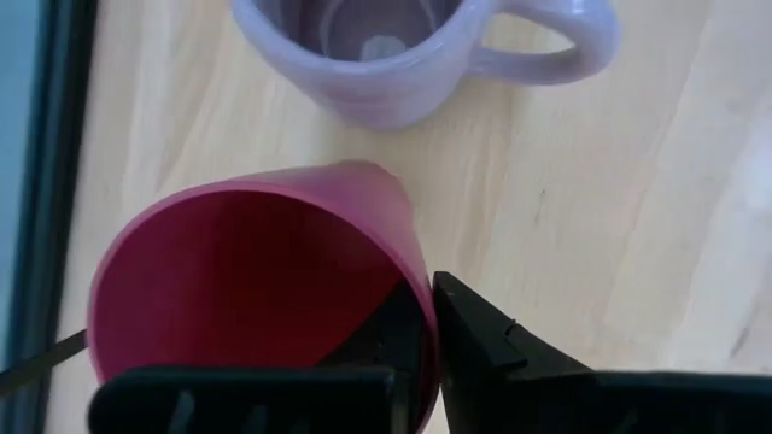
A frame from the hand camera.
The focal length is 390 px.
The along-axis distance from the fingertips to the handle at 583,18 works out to 3cm.
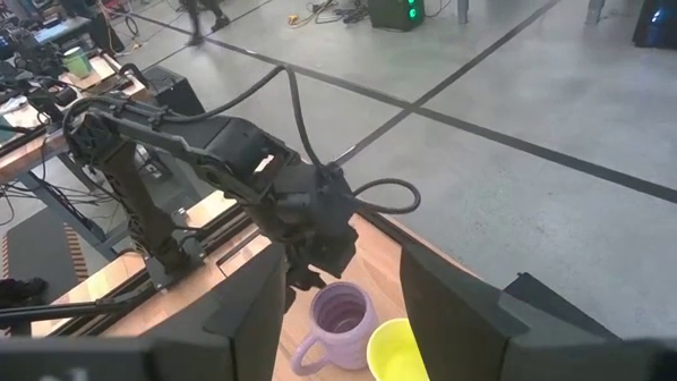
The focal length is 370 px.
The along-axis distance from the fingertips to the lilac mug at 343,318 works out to 34cm.
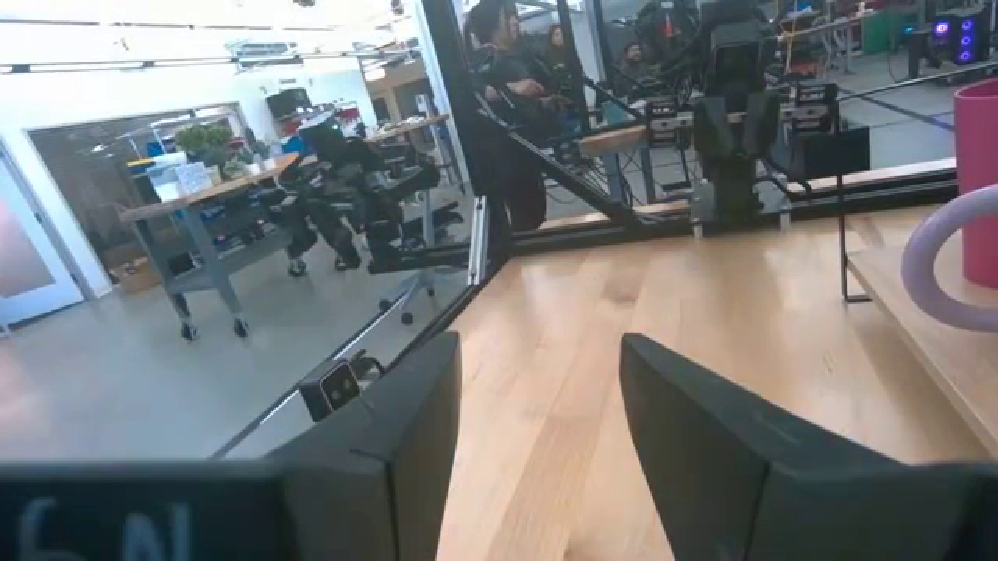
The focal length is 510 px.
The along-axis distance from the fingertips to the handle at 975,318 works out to 17cm.
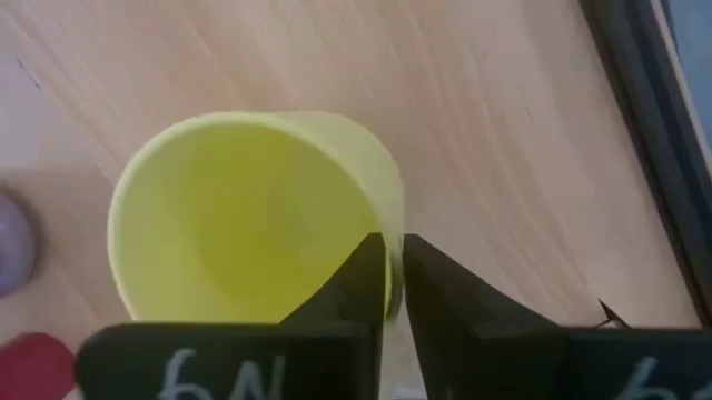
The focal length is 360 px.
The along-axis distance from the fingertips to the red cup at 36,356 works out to 11cm.
